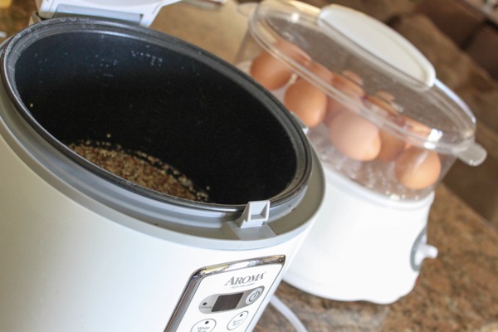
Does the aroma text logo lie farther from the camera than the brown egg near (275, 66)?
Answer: no
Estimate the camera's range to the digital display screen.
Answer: I'd estimate 70.2 cm.
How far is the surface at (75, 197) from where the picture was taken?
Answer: About 62.4 cm from the camera.
